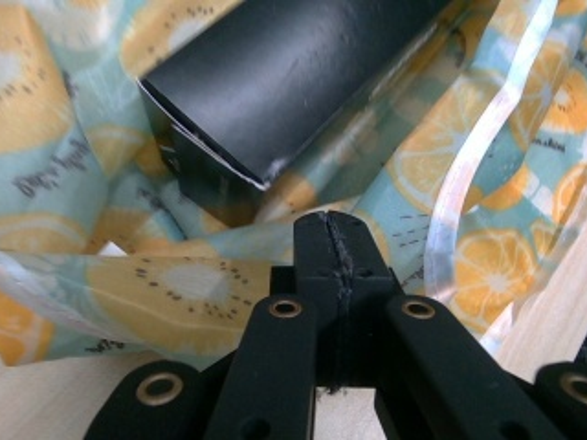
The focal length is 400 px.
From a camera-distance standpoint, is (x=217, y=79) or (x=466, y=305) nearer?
(x=217, y=79)

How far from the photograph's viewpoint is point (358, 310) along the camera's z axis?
0.07m

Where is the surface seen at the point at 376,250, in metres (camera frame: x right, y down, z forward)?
(0.017, 0.006, 0.080)

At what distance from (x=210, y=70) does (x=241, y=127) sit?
20mm

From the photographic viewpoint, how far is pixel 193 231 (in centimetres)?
15.4

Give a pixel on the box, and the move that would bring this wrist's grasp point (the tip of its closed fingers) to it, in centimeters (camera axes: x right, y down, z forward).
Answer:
[288, 83], offset (-1.0, -4.9, 0.8)

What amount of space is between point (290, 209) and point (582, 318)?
135 mm

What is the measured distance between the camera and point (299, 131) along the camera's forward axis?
0.12 metres

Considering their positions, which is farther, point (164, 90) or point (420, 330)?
point (164, 90)

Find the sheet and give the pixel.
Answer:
[178, 283]

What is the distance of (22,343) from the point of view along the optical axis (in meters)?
0.13

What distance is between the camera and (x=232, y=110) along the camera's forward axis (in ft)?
0.38

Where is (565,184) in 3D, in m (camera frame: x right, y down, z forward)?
(0.129, -0.017, 0.188)

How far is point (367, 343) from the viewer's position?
0.07m

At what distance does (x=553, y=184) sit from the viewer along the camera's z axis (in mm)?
187

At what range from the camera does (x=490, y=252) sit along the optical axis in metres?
0.17

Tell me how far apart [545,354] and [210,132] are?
160 mm

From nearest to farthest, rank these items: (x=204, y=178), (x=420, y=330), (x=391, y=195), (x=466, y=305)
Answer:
(x=420, y=330) → (x=391, y=195) → (x=204, y=178) → (x=466, y=305)

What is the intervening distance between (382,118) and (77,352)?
155 millimetres
